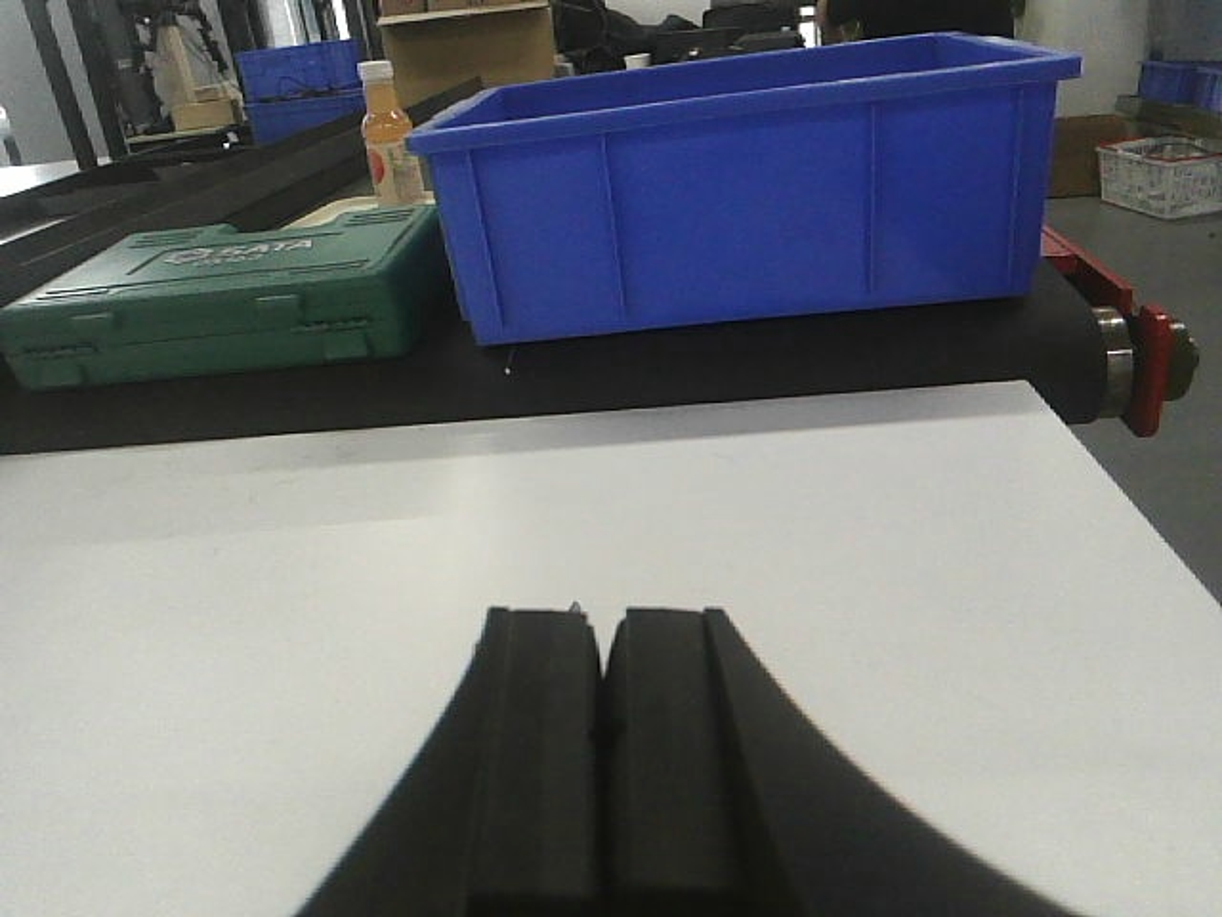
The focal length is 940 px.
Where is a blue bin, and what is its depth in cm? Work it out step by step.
Pixel: (867, 172)
Edge pixels: (442, 214), (1049, 157)
Apparent size = √((1049 - 442)² + (214 - 157)²) = 610 px
True size ≈ 44.0 cm
Depth = focal length · true size / apparent size = 940 · 44.0 / 610 = 67.8 cm
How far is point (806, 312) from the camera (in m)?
0.732
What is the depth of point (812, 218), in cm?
69.9
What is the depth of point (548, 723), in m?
0.092
